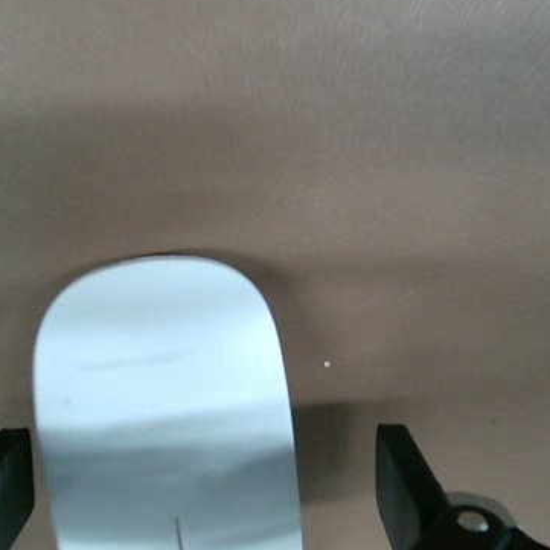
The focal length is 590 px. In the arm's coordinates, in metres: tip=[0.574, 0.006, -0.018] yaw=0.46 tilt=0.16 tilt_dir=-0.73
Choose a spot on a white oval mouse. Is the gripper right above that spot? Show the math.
White oval mouse: at (166, 428)
Spot straight below the gripper: (206, 438)
Gap right in the image ~ -0.009 m
Gap up in the image ~ 0.019 m
Image right, in the arm's axes = (cos(yaw), sin(yaw)) = (cos(0.46), sin(0.46)) = (0.896, 0.444)
Image up, in the arm's axes = (-sin(yaw), cos(yaw)) = (-0.444, 0.896)
Move = gap right * image right + gap up * image up = -0.009 * (0.896, 0.444) + 0.019 * (-0.444, 0.896) = (-0.017, 0.013) m
Goal = tip + move = (0.574, 0.006) + (-0.017, 0.013) = (0.557, 0.019) m
Distance to move = sqrt((-0.017)**2 + 0.013**2) = 0.021 m
Lined up (within 0.02 m)? 0.021 >= 0.02, so no
